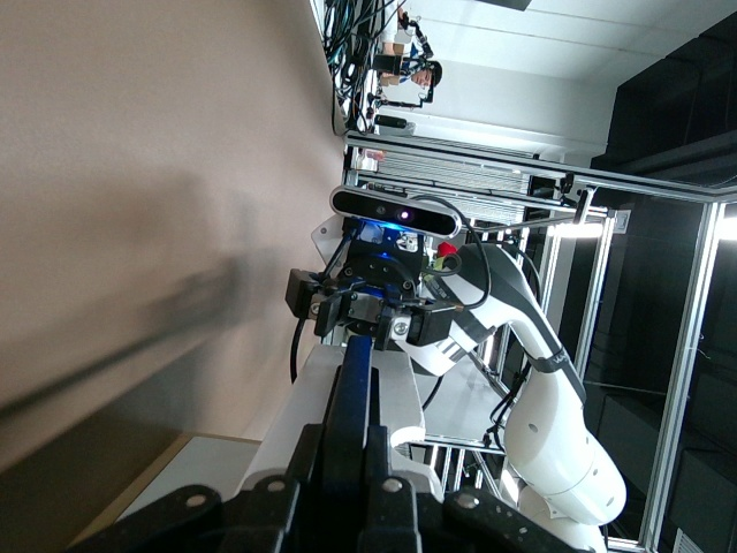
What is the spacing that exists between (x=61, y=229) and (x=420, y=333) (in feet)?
0.81

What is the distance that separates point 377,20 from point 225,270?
36.29 inches

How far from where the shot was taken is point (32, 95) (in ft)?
0.61

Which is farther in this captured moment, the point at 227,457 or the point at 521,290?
the point at 521,290

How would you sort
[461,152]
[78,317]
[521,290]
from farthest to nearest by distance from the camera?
1. [461,152]
2. [521,290]
3. [78,317]

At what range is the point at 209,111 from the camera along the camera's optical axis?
1.194 ft

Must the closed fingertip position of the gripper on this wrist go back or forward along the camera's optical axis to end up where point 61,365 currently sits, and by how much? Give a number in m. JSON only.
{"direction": "forward", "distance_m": 0.064}

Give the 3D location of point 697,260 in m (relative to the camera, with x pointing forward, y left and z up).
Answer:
(1.451, -1.067, 0.067)

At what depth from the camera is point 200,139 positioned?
35.6 centimetres

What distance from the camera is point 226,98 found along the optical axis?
1.299 feet

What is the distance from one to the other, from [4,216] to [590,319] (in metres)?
2.22

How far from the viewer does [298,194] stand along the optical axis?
78.5 centimetres

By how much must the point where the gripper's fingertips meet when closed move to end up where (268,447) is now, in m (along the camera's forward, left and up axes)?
(0.010, 0.030, -0.003)

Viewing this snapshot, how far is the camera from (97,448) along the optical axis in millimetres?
272

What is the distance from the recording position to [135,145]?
266 millimetres

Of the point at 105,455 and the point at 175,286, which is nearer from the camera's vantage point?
the point at 105,455

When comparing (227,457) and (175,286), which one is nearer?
(175,286)

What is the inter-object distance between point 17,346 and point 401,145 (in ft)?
4.18

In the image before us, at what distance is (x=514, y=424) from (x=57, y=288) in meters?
0.59

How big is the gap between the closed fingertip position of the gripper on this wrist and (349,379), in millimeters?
28

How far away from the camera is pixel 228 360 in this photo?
1.684 feet

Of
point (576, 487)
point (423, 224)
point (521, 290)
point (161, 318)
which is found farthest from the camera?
point (576, 487)

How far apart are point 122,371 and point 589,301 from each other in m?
2.16

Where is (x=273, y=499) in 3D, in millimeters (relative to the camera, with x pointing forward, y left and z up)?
(111, 25, -54)

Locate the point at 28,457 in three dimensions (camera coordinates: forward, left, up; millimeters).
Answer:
(215, 167, -86)

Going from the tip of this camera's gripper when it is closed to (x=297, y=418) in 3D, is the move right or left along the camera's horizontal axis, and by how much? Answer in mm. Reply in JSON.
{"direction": "left", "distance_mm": 22}

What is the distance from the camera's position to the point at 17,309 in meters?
0.20
